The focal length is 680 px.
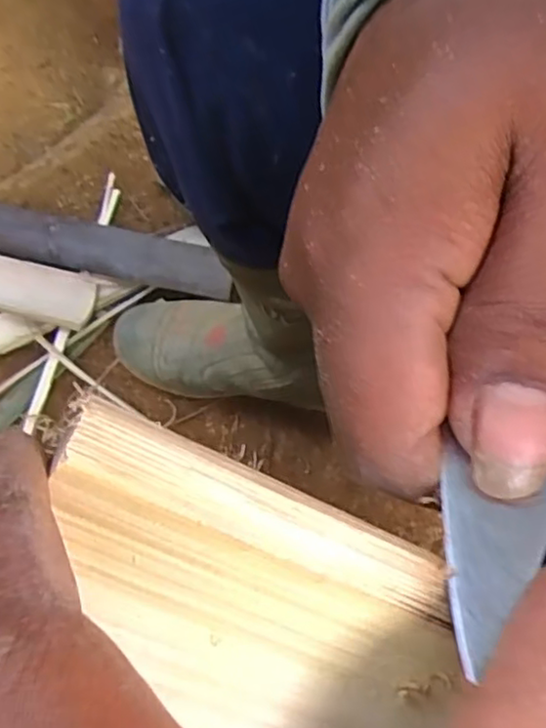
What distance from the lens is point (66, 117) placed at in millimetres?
943

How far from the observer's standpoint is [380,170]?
12.4 centimetres

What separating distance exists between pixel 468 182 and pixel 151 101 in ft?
0.949

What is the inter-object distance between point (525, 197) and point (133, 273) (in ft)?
2.210

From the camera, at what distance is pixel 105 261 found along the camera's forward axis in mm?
769

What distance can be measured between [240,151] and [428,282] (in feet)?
0.752

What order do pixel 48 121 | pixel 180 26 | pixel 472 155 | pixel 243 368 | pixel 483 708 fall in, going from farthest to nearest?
1. pixel 48 121
2. pixel 243 368
3. pixel 180 26
4. pixel 472 155
5. pixel 483 708

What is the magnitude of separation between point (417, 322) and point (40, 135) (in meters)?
0.925

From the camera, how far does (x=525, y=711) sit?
9.2cm

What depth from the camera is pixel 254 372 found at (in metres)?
0.645

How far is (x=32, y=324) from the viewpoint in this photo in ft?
2.451

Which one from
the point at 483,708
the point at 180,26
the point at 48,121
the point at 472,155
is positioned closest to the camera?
the point at 483,708

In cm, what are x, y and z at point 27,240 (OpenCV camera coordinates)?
(-28.5, -14.4, 78.4)

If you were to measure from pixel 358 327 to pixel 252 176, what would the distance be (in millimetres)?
236

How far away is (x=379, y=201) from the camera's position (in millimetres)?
124

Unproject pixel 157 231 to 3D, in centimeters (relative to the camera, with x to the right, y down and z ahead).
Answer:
(-13.9, -16.0, 82.1)

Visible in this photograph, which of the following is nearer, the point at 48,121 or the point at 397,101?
the point at 397,101

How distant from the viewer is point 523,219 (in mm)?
121

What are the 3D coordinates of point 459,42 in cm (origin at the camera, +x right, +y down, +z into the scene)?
(3.3, -5.6, 12.2)

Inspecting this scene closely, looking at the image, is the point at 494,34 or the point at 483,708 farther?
the point at 494,34

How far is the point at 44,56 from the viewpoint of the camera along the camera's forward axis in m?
0.998

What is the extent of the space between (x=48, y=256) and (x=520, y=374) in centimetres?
73.6
